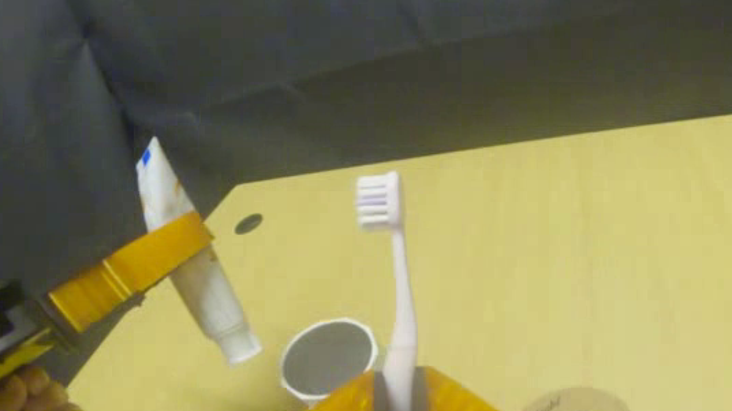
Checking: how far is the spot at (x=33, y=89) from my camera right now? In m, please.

0.746 metres

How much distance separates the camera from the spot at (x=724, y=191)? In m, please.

0.353 metres

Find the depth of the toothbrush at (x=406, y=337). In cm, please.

15.2 centimetres

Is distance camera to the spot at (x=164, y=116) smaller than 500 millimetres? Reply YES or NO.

NO

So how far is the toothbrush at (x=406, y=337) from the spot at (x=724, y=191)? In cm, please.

42.1 centimetres

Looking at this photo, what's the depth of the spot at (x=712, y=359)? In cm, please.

22.8 centimetres

